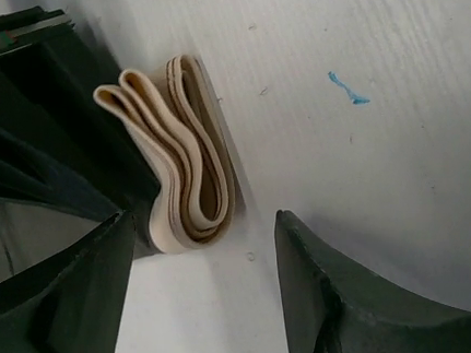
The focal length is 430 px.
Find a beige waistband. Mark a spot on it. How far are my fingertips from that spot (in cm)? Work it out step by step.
Where the fingertips would meet: at (207, 217), depth ≈ 14.8 cm
Beige waistband: at (164, 107), depth ≈ 15.9 cm
Ahead = object depth - fingertip depth = 15.9 - 14.8 = 1.1 cm
Right of the fingertips ≈ -1.7 cm
Down from the fingertips ≈ -3.9 cm
Total distance = √(ahead² + right² + down²) = √(1.1² + (-1.7)² + (-3.9)²) = 4.4 cm
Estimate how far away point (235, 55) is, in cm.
16.4
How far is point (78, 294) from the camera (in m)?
0.09
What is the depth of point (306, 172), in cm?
15.3
